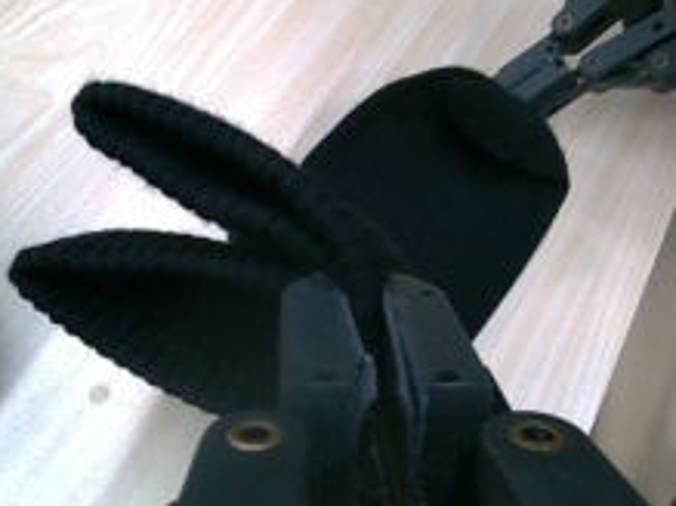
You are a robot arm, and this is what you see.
In this photo, of pixel (97, 223) and pixel (547, 152), the one closer to the camera is pixel (97, 223).
Measured in 3D, the distance from the sock at (458, 180) to pixel (547, 152) is 3.6 centimetres.
Looking at pixel (455, 128) and pixel (353, 1), what sits nearer the lens is pixel (455, 128).
The sock at (458, 180) is at a depth of 25.7 centimetres.
Pixel (594, 84) lies at roughly 26.0 centimetres from the camera.
Pixel (13, 16) appears at a camera distance of 25.1 centimetres.
Along the camera's viewing axis, pixel (359, 78) is 28.4 centimetres out.
